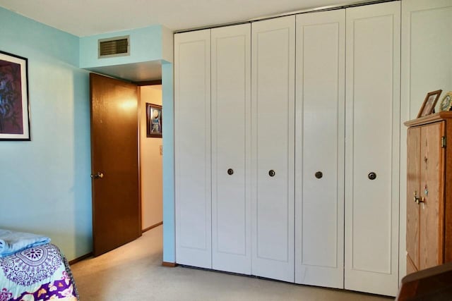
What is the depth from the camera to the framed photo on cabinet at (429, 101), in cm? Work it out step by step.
Edges: (442, 89), (417, 117)
Actual size across the line of sight ~ 25.7 cm
Size in pixels = sqrt((442 - 417)**2 + (117 - 89)**2) = 38 px
Focal length ~ 290 px
Depth = focal length * actual size / size in pixels = 290 * 25.7 / 38 = 196.1 cm
